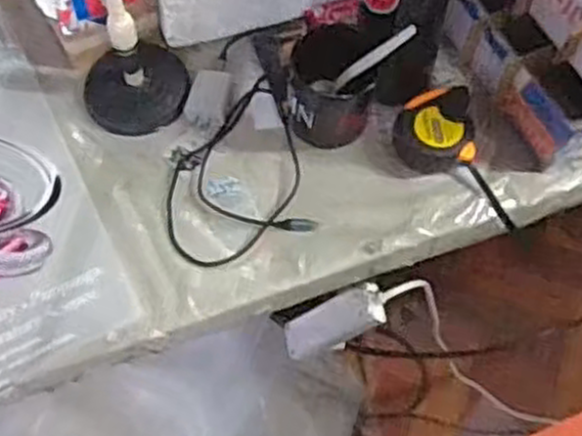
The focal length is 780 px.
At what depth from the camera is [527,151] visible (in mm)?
763

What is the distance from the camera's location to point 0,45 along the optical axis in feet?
2.73

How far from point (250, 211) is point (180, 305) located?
0.12 meters

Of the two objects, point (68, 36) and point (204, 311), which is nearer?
point (204, 311)

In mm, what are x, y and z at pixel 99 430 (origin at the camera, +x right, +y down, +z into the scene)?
(-235, 257, 968)

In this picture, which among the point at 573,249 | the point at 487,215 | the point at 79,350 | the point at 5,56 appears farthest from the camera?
the point at 573,249

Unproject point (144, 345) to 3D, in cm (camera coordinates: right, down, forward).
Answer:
(-12.7, 10.9, 67.8)

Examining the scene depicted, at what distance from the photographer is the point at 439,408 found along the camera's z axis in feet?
4.66

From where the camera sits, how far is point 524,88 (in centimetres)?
72.5

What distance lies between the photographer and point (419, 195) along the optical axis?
734 mm

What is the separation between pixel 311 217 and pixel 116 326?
0.651 feet

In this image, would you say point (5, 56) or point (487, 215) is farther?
point (5, 56)

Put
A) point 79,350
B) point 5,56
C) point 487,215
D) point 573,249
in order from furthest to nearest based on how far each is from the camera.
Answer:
point 573,249
point 5,56
point 487,215
point 79,350

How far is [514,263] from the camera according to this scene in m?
1.49

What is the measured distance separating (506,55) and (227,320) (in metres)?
0.35

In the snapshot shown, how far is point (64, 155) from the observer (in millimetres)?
761

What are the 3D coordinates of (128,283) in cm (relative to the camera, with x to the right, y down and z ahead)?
(-14.4, 5.8, 69.1)

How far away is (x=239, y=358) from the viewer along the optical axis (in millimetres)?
929

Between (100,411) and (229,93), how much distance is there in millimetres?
443

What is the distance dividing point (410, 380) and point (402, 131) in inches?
31.29

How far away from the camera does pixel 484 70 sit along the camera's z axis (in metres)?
0.77

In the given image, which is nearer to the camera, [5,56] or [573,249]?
[5,56]

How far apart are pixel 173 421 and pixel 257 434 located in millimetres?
103
